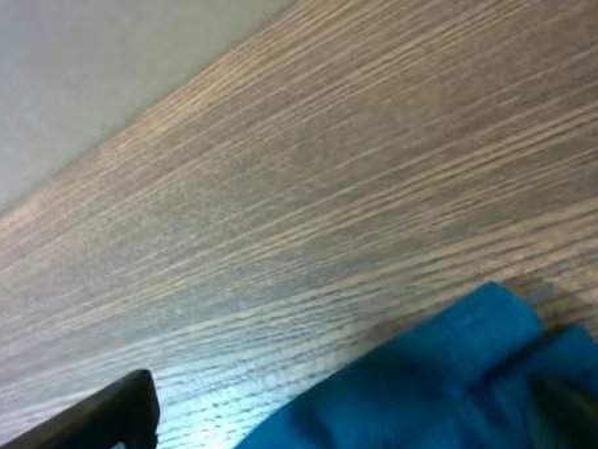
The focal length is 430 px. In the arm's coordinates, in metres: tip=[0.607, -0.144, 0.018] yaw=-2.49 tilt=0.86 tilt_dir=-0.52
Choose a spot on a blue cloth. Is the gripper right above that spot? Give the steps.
Blue cloth: pixel (417, 411)
Going straight down, the gripper lands at: (385, 393)
Error right in the picture: about 0.009 m
Error up in the picture: about -0.004 m
Picture right, in the arm's axes = (cos(yaw), sin(yaw)) = (cos(-2.49), sin(-2.49)) = (-0.795, -0.606)
Picture up, in the arm's axes = (-sin(yaw), cos(yaw)) = (0.606, -0.795)
Move = error right * picture right + error up * picture up = 0.009 * (-0.795, -0.606) + (-0.004) * (0.606, -0.795) = (-0.010, -0.002) m
Target = tip + move = (0.607, -0.144) + (-0.010, -0.002) = (0.597, -0.146) m
Length of the move = sqrt((-0.010)^2 + (-0.002)^2) = 0.010 m
Lined up (within 0.02 m)? 0.010 < 0.02, so yes
